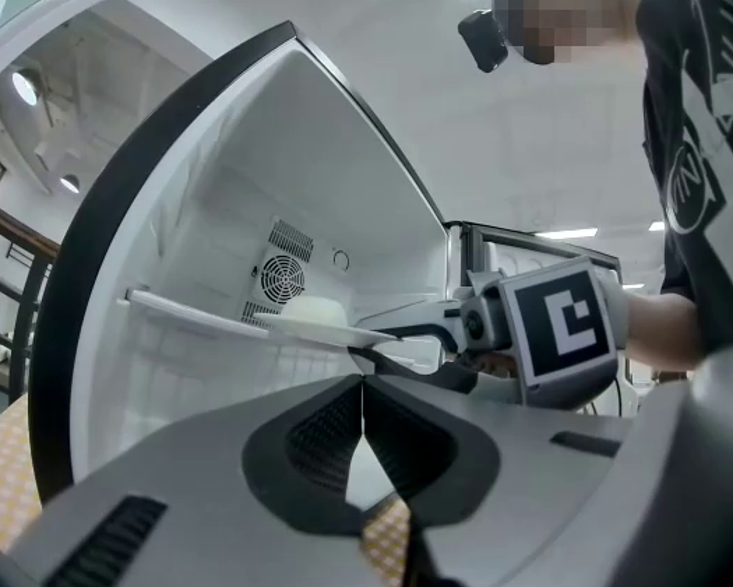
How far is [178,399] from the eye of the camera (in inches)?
8.01

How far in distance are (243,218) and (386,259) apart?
28.0 centimetres

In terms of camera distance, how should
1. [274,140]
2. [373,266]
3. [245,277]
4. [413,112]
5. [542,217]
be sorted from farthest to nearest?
1. [542,217]
2. [413,112]
3. [373,266]
4. [245,277]
5. [274,140]

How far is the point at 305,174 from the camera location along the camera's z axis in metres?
0.265

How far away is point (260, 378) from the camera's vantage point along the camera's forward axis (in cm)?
30.1

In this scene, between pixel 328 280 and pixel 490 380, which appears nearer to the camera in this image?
pixel 490 380

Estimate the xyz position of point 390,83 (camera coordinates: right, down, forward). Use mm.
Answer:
(298, -2323, 1701)

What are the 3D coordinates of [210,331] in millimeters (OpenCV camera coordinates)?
(-211, 56, 245)

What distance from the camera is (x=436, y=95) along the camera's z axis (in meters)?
1.789

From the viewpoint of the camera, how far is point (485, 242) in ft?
1.121

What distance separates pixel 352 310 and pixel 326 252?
13.7 centimetres

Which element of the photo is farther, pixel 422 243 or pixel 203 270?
pixel 422 243

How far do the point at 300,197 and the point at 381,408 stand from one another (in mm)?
329

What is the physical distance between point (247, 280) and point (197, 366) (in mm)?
141

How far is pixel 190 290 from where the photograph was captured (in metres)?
0.222

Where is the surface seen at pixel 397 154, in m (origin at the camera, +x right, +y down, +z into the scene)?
(0.041, -0.175, 0.234)

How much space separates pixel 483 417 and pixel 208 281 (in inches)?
12.35

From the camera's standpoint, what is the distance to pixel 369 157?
0.230 meters

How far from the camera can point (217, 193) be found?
24.1cm

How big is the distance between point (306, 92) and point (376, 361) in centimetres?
26.5

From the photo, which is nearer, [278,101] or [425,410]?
[425,410]

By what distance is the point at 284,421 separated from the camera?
0.215ft

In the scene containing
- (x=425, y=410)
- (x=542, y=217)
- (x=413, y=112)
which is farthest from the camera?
(x=542, y=217)
